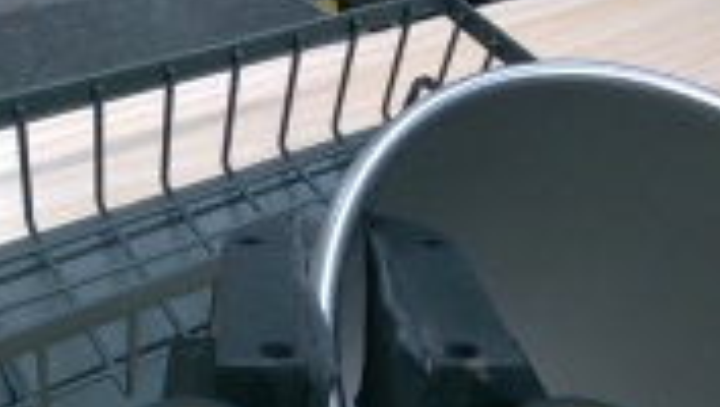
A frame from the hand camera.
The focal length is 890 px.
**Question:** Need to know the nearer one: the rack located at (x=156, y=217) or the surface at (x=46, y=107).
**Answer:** The surface at (x=46, y=107)

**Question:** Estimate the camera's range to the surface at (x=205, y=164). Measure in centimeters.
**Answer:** Roughly 42 cm

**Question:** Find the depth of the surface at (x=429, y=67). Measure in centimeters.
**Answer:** Roughly 52 cm

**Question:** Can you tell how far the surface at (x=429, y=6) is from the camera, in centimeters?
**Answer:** Roughly 36 cm

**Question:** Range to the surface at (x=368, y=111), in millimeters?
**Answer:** Roughly 470 mm

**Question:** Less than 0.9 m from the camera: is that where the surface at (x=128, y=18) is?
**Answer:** No

